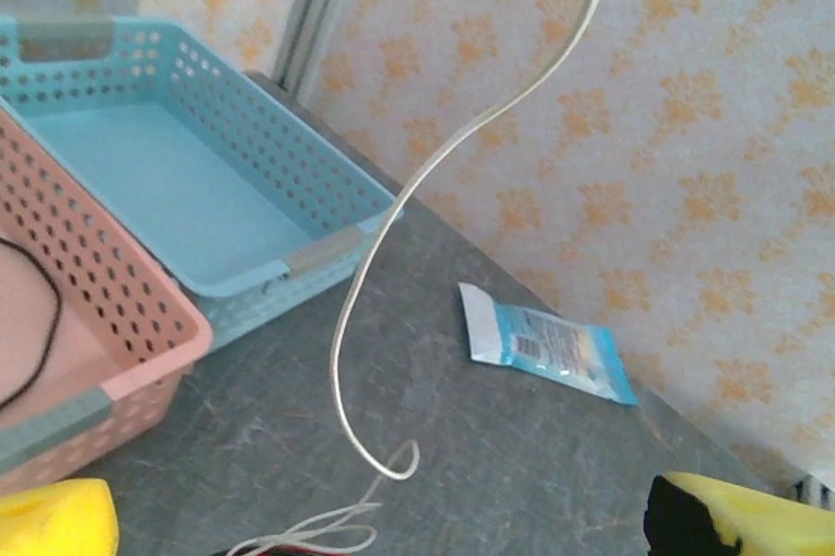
If this photo were flipped vertically, which side would the pink basket @ (130, 335) be on, right or left?
1: left
2: right
Answer: 1: left
Which side of centre would the pink basket @ (130, 335) appear on in a copy of this photo wrongly mirrored left-to-right twice, right or left?
1: right
2: left
Answer: 2: left
